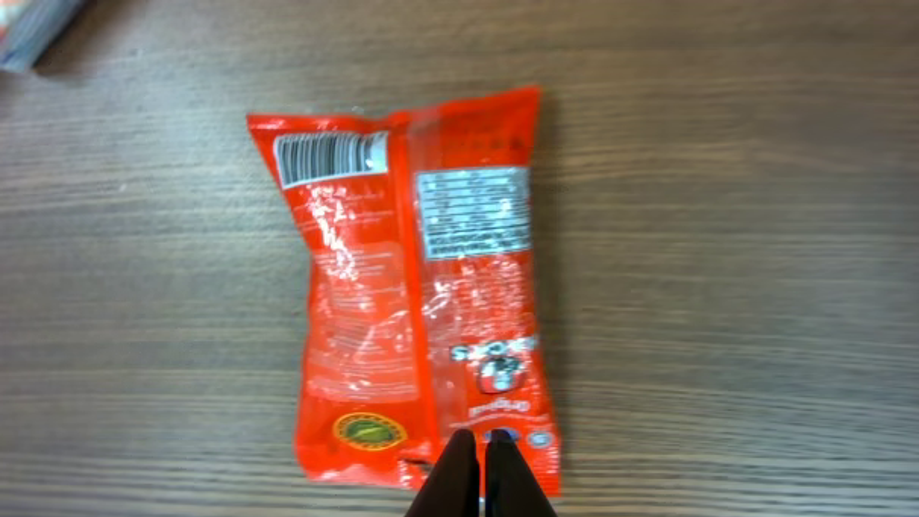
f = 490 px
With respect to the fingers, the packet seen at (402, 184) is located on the left.
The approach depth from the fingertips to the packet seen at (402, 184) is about 4 inches.
